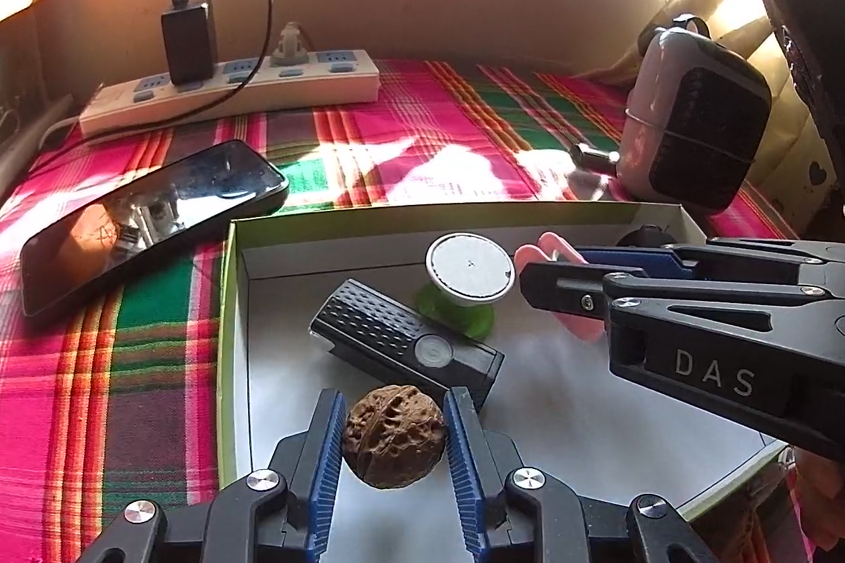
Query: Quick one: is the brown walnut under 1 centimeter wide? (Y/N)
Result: N.
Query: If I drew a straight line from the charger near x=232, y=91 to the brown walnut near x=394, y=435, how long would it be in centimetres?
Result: 28.3 centimeters.
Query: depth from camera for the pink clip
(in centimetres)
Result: 15.9 centimeters.
